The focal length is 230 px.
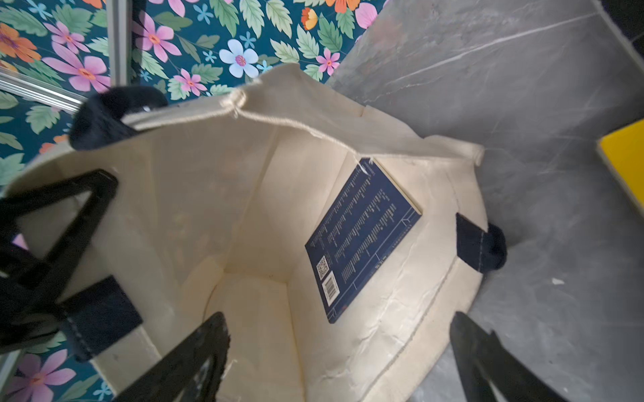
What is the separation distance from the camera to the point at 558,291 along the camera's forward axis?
6.10 inches

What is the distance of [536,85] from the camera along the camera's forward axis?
7.65 inches

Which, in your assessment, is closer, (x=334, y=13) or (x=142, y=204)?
(x=142, y=204)

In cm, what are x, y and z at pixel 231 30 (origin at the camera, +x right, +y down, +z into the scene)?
(-21.7, -33.2, 48.3)

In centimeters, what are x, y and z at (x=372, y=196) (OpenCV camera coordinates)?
(5.1, 0.1, 28.4)

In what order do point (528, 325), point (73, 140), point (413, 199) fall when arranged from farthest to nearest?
point (413, 199), point (528, 325), point (73, 140)

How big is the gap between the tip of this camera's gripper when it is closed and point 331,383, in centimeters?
21.6

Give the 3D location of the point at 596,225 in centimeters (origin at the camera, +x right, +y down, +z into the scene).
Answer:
(17.4, 1.9, 14.8)

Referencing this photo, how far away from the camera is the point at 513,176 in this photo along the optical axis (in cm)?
19.2

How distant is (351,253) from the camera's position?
29.4 centimetres

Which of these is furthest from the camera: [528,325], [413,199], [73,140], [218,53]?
[218,53]

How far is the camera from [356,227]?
29.7 cm

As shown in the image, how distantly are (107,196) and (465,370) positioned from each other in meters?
0.231

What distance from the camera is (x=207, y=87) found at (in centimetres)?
59.2

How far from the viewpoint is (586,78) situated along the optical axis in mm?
169

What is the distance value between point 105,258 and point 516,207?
313 millimetres

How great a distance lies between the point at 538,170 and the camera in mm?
179

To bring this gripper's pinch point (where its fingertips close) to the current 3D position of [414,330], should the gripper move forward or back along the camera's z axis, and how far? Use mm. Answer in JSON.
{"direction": "forward", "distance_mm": 114}

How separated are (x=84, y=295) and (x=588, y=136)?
0.355 meters

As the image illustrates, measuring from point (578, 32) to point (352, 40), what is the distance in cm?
39.9

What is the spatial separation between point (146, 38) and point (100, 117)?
1.759 feet

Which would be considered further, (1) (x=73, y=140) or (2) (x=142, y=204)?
(2) (x=142, y=204)

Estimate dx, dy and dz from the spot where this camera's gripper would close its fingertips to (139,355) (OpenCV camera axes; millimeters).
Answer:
(-134, 52, 61)

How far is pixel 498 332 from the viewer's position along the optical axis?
175mm

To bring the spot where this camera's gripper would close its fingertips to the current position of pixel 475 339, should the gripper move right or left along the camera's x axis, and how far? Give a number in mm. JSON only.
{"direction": "right", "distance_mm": 47}

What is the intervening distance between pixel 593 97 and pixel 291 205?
328 mm

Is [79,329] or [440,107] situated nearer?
[79,329]
